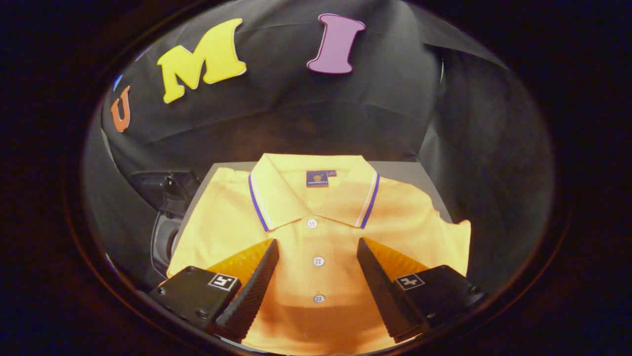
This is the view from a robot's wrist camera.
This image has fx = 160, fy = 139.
Pixel [389, 84] or pixel [290, 113]: which one is farther away from the camera? Answer in JSON. -> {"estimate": "pixel [290, 113]"}
Of pixel [453, 178] and pixel [282, 127], which one is farther from the camera? Answer in JSON. -> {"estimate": "pixel [282, 127]"}
please estimate depth for pixel [452, 182]
(in inches) Roughly is fine. Answer in JSON. -> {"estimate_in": 16}
Estimate how far from the lens pixel [242, 85] is. (in inches) Roughly is fine. Answer in JSON. -> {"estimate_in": 15}
